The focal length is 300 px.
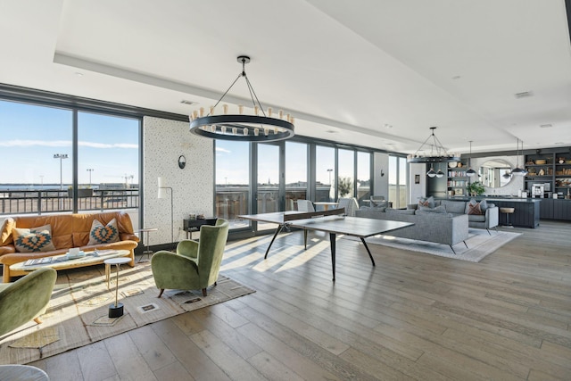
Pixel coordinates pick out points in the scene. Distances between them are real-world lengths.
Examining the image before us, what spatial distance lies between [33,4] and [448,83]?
177 inches

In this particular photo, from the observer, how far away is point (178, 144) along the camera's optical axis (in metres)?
6.09

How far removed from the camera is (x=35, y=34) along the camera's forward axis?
282cm

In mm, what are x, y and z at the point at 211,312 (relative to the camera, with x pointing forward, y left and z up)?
(3094, 773, -1268)

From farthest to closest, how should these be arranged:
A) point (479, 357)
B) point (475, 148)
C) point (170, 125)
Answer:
1. point (475, 148)
2. point (170, 125)
3. point (479, 357)

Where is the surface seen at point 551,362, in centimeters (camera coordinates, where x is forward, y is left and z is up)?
(223, -199, -129)

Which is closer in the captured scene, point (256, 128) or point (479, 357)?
point (479, 357)

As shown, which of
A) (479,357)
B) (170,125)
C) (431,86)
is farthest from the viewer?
(170,125)

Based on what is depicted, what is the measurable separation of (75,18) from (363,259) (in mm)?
4981

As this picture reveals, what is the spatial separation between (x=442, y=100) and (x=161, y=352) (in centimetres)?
561

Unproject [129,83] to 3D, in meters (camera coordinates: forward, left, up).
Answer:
(4.27, 2.23, 1.53)

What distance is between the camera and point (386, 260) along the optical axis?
514cm

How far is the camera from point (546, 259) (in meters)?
5.30

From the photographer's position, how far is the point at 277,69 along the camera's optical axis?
3.95m

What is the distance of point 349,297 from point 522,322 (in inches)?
64.9

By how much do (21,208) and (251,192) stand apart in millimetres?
4436

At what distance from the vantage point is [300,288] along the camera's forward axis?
377 cm

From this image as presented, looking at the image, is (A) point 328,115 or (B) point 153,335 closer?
(B) point 153,335

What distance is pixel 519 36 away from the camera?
9.02ft

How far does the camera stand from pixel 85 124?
5.29 meters

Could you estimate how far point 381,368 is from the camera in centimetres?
216

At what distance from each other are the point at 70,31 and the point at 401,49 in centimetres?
336

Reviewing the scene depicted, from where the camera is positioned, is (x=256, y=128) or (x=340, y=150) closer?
(x=256, y=128)
